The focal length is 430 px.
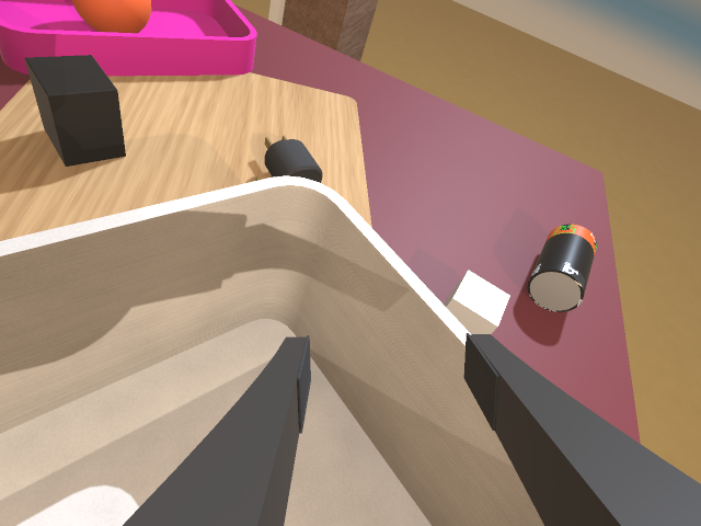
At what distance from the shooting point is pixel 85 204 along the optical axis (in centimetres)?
23.5

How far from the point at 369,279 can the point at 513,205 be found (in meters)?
0.25

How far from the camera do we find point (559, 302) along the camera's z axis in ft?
0.90

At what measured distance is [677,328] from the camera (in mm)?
1673

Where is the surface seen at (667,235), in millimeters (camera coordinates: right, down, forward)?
(1596, -141, 2151)

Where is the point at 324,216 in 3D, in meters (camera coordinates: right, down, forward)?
(-0.010, -0.017, 0.160)

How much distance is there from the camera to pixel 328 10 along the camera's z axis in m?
1.57

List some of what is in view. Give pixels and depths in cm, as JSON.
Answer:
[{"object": "tray", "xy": [134, 46], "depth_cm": 31.3}, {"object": "charger", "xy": [290, 160], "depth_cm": 27.0}, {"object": "battery", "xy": [563, 269], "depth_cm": 26.3}, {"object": "block", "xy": [477, 304], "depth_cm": 23.0}]

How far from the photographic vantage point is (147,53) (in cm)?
32.1

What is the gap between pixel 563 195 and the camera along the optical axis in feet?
1.29

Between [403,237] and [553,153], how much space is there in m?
0.25

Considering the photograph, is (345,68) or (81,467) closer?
(81,467)

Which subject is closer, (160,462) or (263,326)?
(160,462)

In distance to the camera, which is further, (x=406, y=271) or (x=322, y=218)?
(x=322, y=218)

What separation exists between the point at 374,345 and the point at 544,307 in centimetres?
16.8

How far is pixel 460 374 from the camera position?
0.433ft

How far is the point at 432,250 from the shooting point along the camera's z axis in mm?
291

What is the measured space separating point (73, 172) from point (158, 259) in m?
0.15
